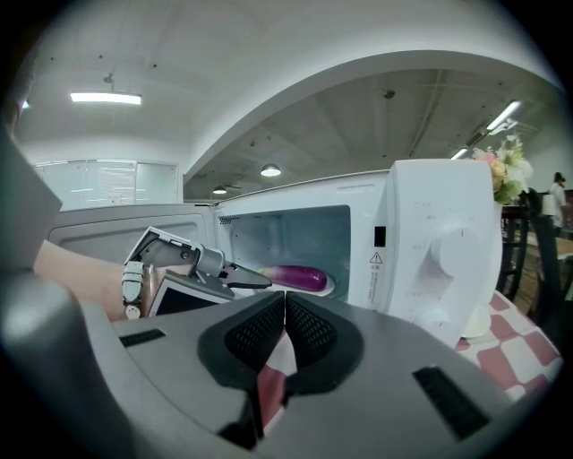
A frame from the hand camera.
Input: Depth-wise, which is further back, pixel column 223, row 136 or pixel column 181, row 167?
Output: pixel column 181, row 167
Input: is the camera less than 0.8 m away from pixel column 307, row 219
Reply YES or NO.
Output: YES
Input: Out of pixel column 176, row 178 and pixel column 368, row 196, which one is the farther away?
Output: pixel column 176, row 178
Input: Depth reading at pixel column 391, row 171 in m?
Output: about 0.10 m
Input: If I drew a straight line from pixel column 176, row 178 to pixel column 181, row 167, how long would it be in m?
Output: about 0.28 m
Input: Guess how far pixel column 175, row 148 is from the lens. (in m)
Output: about 2.18 m
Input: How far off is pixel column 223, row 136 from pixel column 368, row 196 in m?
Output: about 2.11 m
